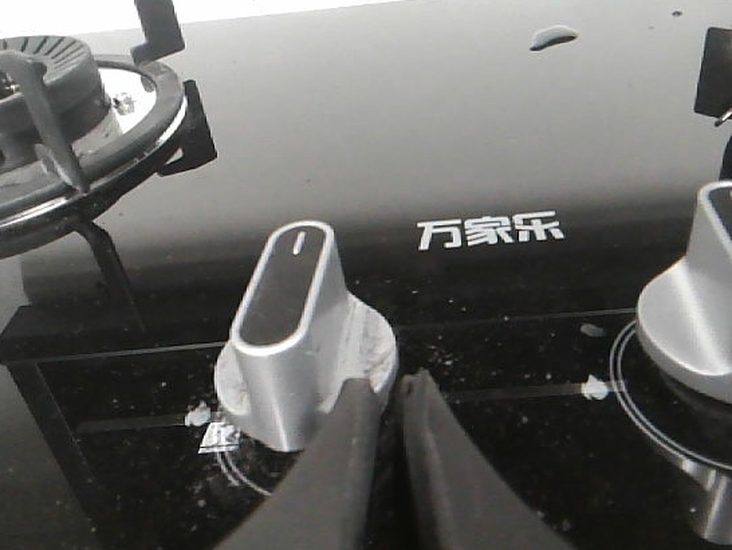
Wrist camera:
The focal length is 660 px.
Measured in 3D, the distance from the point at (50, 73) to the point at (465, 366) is 0.229 m.
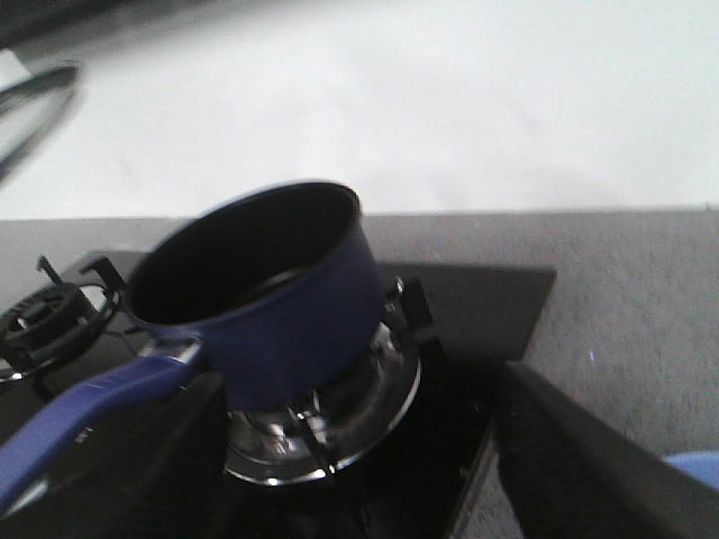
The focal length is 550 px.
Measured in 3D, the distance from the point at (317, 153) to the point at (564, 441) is 0.605 m.
